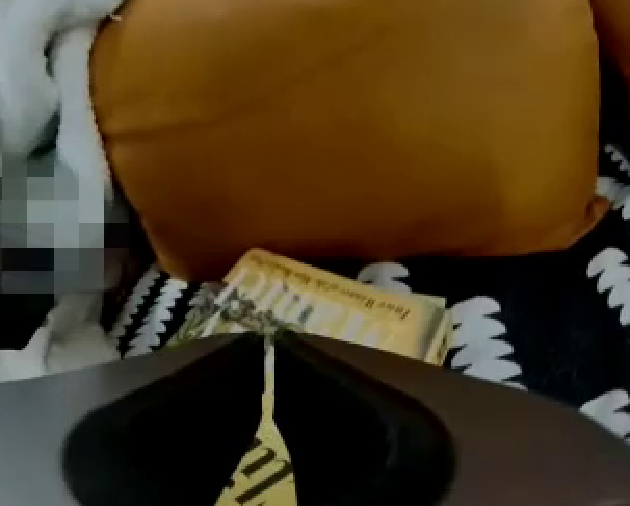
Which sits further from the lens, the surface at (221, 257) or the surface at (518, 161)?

The surface at (221, 257).

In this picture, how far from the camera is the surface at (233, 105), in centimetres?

Around 19.4cm.

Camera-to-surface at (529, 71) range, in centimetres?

Around 14.9cm.

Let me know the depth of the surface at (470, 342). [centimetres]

Around 22.6cm.

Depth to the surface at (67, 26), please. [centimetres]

Around 17.5cm.

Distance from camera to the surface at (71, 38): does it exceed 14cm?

Yes.

